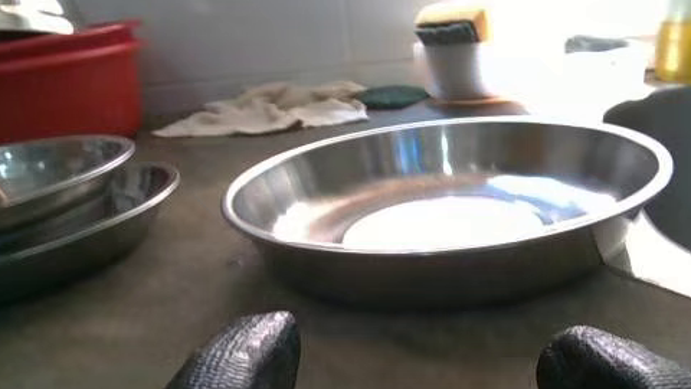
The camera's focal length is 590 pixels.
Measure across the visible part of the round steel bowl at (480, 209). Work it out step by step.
Real span ~ 14.1 cm
Opposite edges: (246, 233), (657, 192)
Span in pixels = sqrt((657 - 246)**2 + (233 - 192)**2) = 413 px
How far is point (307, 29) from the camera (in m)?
0.67
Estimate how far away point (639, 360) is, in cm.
7.8
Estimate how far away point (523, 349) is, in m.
0.18
